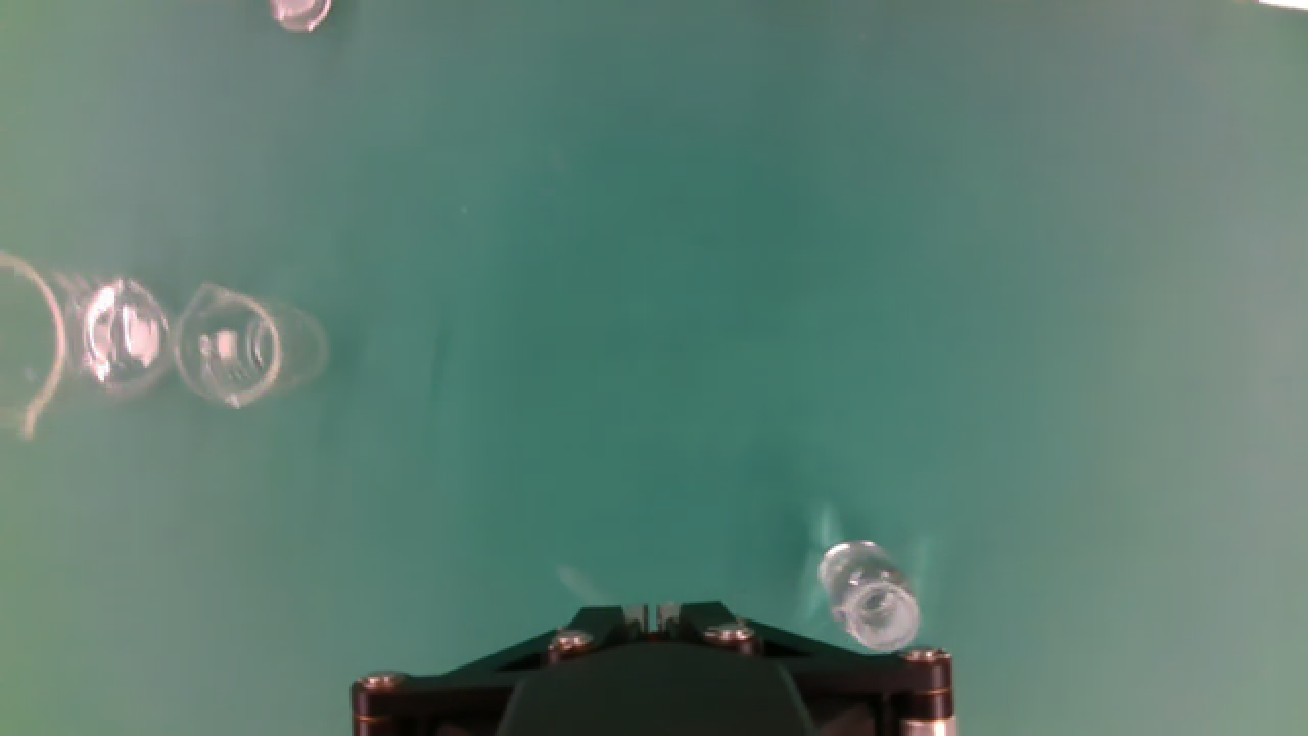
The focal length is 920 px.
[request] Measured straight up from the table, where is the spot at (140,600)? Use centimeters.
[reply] 0.0 centimetres.
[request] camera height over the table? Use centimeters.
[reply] 55.6 centimetres.
